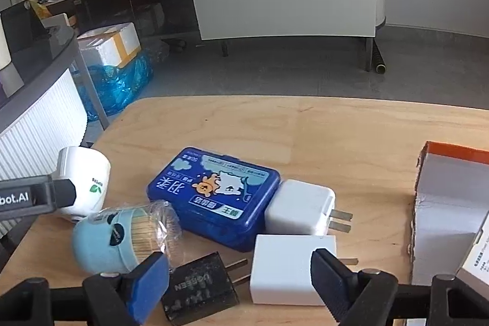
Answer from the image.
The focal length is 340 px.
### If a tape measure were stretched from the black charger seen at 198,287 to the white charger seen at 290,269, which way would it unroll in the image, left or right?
right

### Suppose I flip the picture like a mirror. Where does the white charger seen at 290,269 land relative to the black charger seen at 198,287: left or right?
left

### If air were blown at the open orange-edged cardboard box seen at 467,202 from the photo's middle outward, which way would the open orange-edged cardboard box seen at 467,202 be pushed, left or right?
right

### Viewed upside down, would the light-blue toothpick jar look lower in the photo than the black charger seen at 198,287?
yes

